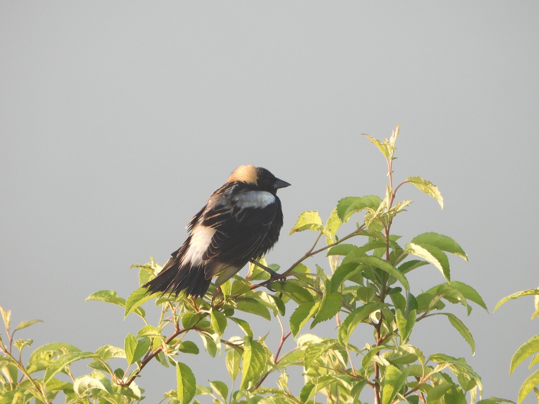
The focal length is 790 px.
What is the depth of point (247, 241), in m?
0.662
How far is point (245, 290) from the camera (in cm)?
58.9
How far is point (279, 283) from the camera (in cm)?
59.0
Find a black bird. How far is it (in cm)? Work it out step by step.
Pixel: (225, 233)
Edges: (169, 293), (277, 178)
Span in the image = sqrt((277 - 169)^2 + (293 - 178)^2) = 158 px
Physical span ≈ 13.5 cm
Depth = focal length * physical span / span in the image = 790 * 13.5 / 158 = 67.5 cm
